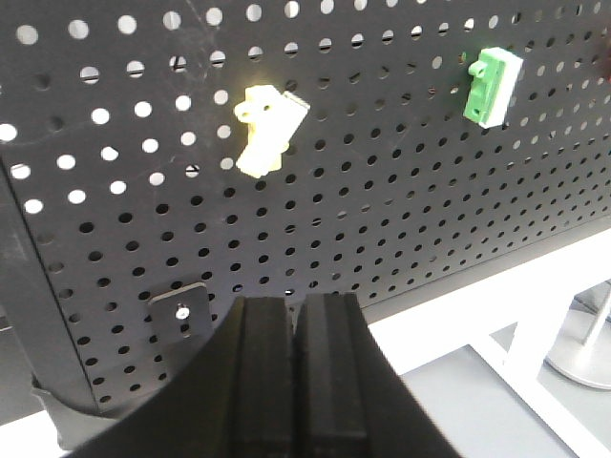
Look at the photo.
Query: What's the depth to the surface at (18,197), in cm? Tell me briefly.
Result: The surface at (18,197) lies at roughly 18.5 centimeters from the camera.
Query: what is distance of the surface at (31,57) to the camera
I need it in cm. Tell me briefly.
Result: The range from the camera to the surface at (31,57) is 16.3 centimeters.
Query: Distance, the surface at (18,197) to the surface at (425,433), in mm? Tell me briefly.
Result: The surface at (425,433) lies at a distance from the surface at (18,197) of about 177 millimeters.
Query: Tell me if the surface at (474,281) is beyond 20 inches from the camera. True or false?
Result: false
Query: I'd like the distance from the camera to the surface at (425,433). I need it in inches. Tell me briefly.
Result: The surface at (425,433) is at a depth of 2.6 inches.
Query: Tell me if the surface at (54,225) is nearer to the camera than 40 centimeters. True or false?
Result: true
